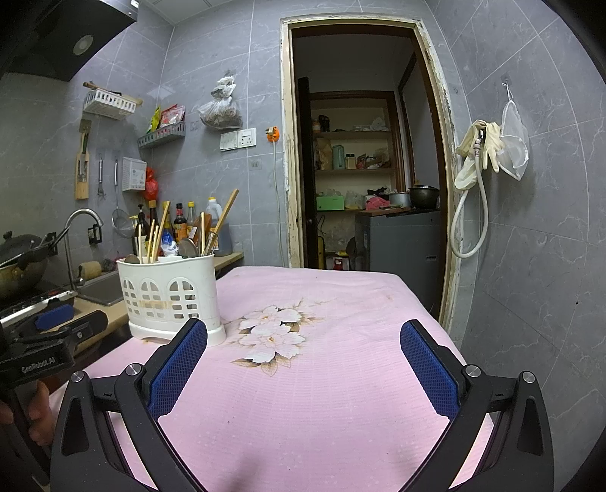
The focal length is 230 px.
Seen from the camera, the spot at pixel (447, 109) lies at a depth of 733 mm.
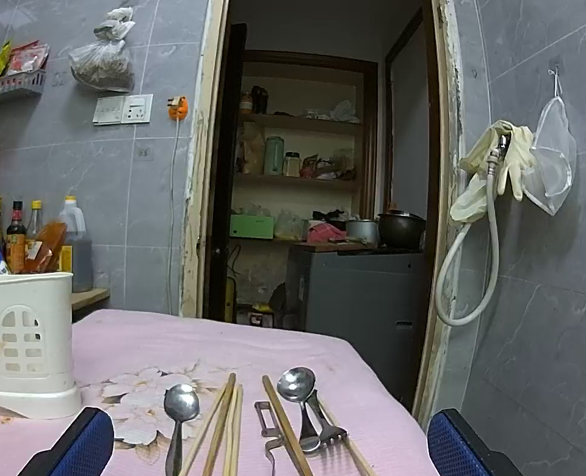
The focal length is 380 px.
Seen from the camera, the spot at pixel (396, 136) lies at a depth of 1993 mm.
